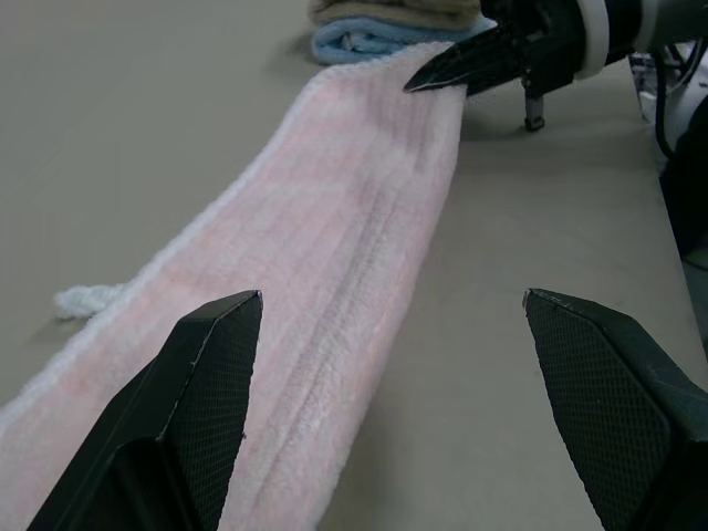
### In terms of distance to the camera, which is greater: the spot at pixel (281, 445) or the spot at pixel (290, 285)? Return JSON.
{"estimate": "spot at pixel (290, 285)"}

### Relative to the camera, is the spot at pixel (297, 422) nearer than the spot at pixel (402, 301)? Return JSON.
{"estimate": true}

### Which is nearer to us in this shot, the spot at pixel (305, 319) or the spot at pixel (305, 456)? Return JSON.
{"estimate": "spot at pixel (305, 456)"}

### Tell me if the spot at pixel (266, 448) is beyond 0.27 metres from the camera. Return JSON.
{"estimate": false}

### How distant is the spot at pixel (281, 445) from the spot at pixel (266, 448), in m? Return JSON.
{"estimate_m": 0.005}

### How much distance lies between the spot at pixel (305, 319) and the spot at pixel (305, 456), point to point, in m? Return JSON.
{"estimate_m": 0.054}

